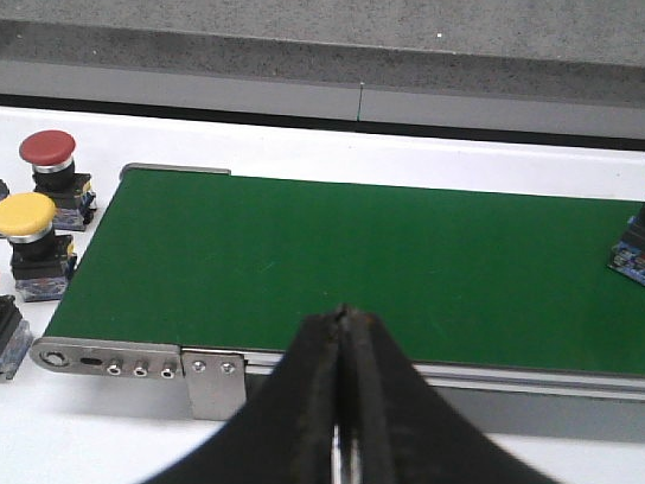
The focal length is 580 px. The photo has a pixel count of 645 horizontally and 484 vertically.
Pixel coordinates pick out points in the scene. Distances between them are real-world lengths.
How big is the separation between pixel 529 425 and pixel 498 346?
78 mm

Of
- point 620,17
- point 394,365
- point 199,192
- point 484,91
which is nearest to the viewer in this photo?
point 394,365

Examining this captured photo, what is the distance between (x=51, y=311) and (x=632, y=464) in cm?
39.1

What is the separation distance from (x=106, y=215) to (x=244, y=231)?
0.093 metres

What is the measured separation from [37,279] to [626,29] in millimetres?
576

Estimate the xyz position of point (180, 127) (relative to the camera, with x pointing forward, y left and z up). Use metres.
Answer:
(0.584, 0.142, 0.115)

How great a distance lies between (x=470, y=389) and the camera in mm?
331

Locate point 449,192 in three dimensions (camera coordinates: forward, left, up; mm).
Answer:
(419, -93, 36)

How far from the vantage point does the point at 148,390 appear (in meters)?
0.377

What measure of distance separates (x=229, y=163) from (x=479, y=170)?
0.780ft

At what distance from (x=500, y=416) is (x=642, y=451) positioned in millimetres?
85

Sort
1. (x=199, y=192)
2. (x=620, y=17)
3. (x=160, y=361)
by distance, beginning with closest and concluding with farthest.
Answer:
1. (x=160, y=361)
2. (x=199, y=192)
3. (x=620, y=17)

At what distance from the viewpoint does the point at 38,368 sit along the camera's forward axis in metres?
0.386

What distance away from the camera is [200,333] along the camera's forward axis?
325mm

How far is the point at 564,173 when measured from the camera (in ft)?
1.807

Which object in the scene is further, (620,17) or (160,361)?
(620,17)

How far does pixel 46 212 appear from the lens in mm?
381

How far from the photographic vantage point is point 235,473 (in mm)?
66

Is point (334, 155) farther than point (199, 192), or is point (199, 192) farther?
point (334, 155)

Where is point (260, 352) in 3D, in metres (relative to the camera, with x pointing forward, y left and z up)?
(0.319, 0.034, -0.060)

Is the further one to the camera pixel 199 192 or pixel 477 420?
pixel 199 192

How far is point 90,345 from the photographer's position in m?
0.317

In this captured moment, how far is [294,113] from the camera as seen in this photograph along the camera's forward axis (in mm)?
588
